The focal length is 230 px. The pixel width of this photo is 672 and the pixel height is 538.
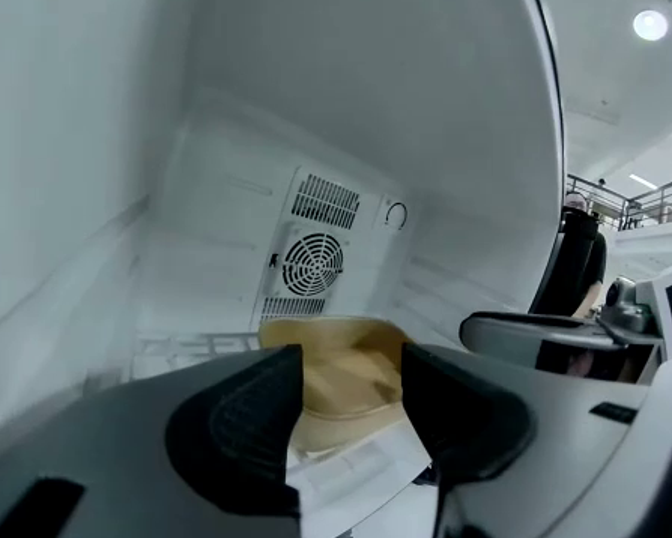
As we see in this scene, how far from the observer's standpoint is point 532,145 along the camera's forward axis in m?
0.09

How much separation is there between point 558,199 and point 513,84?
0.14m

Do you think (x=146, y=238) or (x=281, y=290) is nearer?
(x=146, y=238)

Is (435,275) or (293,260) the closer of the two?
(293,260)

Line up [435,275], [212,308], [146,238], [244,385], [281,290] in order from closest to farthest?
[244,385] < [146,238] < [212,308] < [281,290] < [435,275]

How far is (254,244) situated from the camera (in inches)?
8.98

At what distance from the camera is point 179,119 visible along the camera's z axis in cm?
13.6

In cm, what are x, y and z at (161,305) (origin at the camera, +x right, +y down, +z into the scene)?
(-16.9, 4.0, 19.5)

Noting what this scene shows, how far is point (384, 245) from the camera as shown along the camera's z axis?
1.113ft

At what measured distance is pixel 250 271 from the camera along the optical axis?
0.779 ft

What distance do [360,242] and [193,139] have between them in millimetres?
230

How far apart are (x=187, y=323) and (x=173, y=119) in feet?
0.63

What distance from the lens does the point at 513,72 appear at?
2.01 inches

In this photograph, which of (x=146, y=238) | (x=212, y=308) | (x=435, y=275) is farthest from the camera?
(x=435, y=275)

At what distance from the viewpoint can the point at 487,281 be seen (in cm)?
26.8

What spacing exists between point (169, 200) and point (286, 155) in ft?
0.38

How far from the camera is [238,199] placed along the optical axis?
19.9 cm

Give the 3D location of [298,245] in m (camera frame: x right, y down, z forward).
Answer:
(-0.042, -0.025, 0.248)

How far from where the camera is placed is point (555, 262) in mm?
221

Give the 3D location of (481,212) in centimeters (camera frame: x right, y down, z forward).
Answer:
(19.9, -7.2, 26.6)

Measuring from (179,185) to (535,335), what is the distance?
283 mm

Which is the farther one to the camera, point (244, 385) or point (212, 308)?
point (212, 308)

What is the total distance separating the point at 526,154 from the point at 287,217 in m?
0.22
